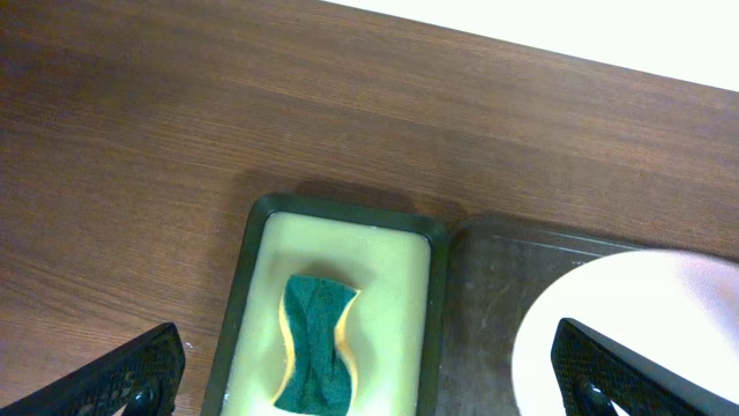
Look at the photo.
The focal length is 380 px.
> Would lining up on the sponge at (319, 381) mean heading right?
No.
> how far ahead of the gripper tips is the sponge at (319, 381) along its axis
In the pointing direction, the distance still to close between the jaws and the sponge at (319, 381) is 15.1 cm.
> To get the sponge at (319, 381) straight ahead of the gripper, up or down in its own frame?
In the gripper's frame, pointing straight at the sponge at (319, 381) requires the gripper to move down.
